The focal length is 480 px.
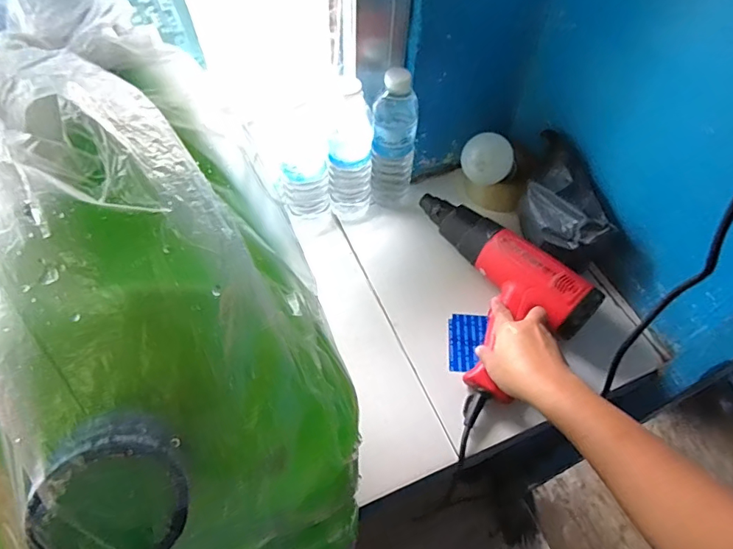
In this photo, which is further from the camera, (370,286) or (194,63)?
(370,286)

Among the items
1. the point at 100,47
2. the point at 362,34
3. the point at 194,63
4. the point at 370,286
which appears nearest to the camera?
the point at 100,47

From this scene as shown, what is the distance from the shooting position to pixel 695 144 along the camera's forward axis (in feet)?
1.615

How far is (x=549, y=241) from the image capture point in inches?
24.30

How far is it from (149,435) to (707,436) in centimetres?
176.4

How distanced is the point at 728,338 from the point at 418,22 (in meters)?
0.478

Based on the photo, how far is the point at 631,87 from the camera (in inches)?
20.98

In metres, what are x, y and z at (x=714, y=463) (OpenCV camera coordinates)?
(0.977, 0.530, 1.335)

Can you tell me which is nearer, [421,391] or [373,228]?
[421,391]

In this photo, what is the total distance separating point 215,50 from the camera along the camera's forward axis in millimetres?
516

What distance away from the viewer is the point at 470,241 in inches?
24.78

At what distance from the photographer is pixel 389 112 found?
598 mm

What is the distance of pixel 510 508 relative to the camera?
1.220 meters

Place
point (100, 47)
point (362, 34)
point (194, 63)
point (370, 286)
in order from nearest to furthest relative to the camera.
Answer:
point (100, 47) → point (194, 63) → point (362, 34) → point (370, 286)

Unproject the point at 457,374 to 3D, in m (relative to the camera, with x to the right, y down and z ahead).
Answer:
(0.109, 0.120, 0.572)

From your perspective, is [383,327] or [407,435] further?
[383,327]

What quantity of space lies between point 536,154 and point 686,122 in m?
0.218

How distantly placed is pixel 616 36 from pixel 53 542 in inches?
24.78

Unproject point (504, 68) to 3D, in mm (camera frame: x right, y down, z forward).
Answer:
(186, -278, 644)

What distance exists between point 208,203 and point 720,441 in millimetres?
1761

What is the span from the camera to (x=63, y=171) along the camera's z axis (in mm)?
135

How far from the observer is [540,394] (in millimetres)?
438

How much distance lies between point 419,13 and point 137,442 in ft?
1.795
